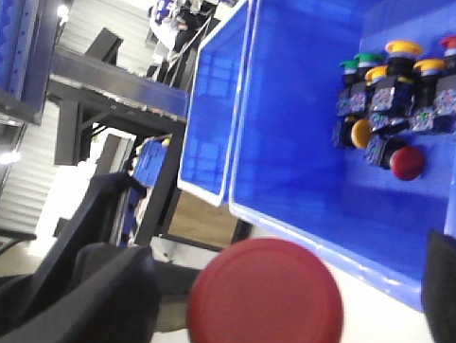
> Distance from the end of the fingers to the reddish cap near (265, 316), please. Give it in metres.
0.017
